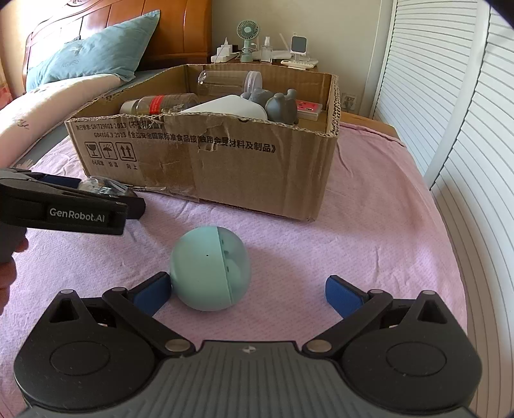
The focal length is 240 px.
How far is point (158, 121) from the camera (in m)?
0.148
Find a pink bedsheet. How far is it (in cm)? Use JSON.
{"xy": [379, 232], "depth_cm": 18.2}
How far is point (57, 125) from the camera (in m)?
0.546
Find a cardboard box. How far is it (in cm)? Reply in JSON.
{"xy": [261, 166], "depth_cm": 15.5}
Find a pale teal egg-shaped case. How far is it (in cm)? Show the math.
Location: (209, 261)
Edges: (170, 268), (250, 268)
Size in the image = 250 − 170 = 80 px
True size ≈ 4.4 cm
Distance from the camera = focal length × true size / size in the image = 240 × 4.4 / 80 = 13.2 cm
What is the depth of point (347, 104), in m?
1.112
